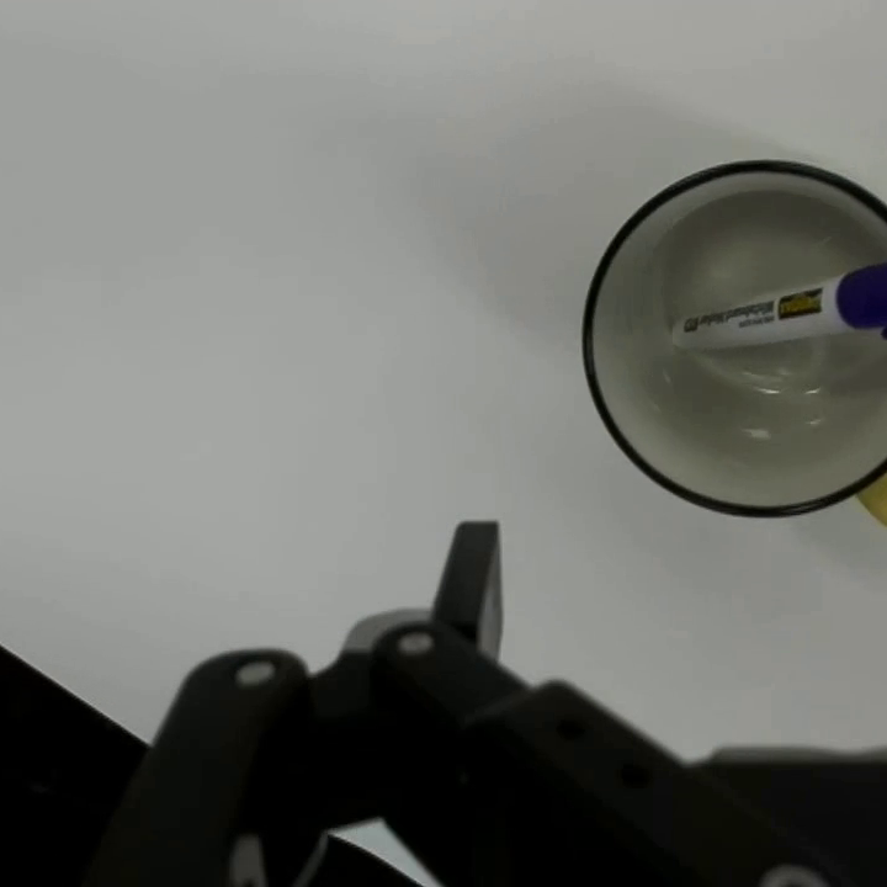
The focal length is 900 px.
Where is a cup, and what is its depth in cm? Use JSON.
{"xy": [774, 429], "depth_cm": 31.3}
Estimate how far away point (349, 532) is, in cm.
42.1
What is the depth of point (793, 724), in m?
0.38
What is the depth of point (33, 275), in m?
0.42
